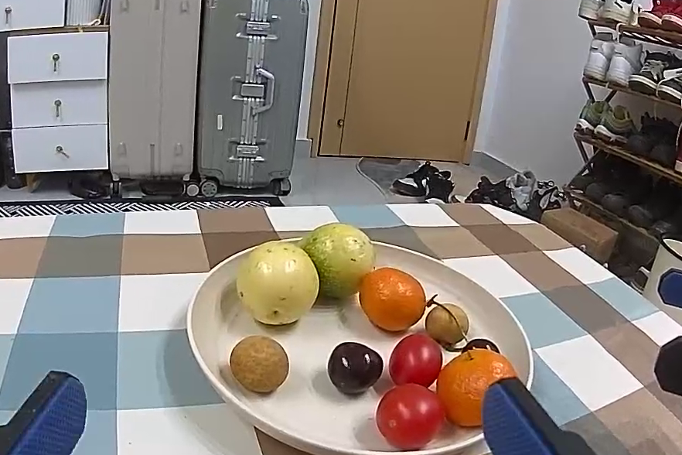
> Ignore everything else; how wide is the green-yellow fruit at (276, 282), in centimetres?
Approx. 5.7 cm
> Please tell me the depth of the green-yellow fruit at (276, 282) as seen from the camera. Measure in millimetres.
Approx. 324 mm
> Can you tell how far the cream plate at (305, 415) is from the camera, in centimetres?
Approx. 26.8 cm
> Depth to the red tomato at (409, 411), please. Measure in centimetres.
Approx. 24.0 cm
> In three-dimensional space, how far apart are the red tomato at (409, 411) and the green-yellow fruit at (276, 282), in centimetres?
Approx. 12.8 cm
